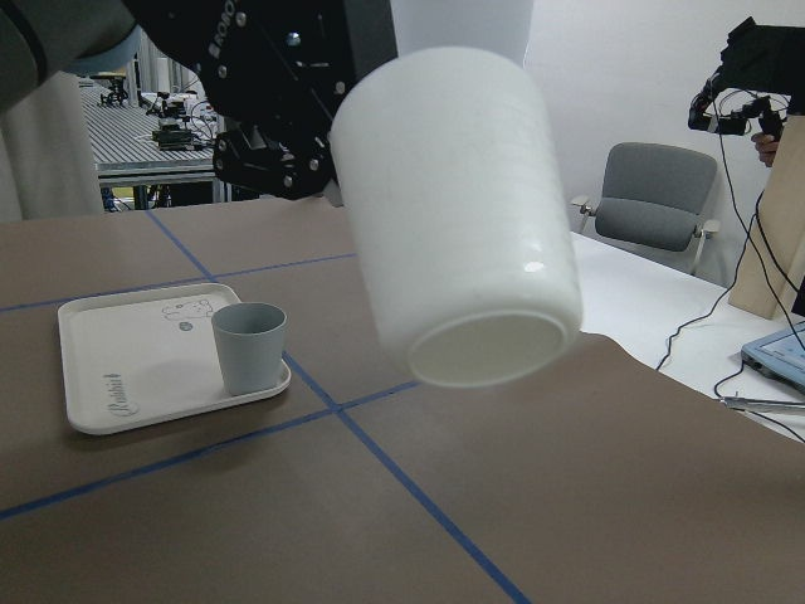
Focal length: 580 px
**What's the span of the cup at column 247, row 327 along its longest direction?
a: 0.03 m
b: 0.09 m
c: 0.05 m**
b

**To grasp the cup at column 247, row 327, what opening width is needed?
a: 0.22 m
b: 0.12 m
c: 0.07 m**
c

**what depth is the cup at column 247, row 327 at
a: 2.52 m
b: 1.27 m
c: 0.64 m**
c

